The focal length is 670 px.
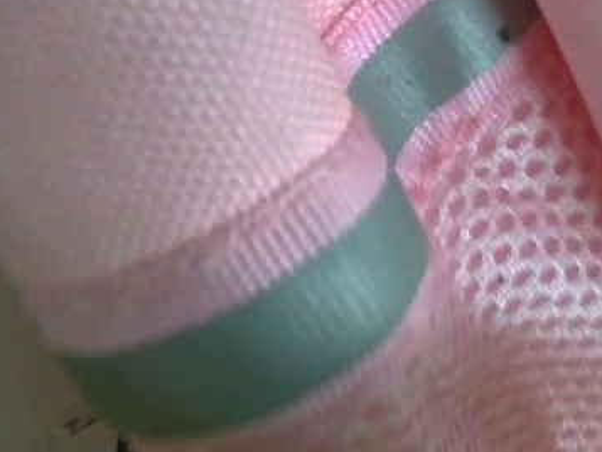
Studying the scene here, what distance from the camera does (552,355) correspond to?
0.296 ft

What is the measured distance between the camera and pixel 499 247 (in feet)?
0.30

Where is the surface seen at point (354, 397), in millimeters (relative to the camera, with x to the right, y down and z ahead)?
(6, 18, 70)

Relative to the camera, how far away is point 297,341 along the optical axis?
6.8cm

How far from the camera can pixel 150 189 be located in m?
0.07

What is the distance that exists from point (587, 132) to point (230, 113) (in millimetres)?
54

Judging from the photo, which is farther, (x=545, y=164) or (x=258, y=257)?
(x=545, y=164)

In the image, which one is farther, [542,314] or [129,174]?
[542,314]

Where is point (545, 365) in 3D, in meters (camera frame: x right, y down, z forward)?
(0.034, 0.020, 0.090)

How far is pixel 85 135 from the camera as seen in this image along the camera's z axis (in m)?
0.07

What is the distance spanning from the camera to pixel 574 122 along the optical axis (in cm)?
9.3

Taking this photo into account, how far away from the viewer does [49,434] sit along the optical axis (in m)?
0.10

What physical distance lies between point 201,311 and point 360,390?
0.02m

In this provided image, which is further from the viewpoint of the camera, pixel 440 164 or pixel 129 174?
pixel 440 164

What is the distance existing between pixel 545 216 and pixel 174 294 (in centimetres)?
5.4

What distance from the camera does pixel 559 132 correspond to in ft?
0.30

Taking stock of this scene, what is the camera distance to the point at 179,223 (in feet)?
0.22

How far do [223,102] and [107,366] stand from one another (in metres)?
0.03

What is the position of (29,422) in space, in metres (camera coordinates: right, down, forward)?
(-0.039, 0.028, 0.099)
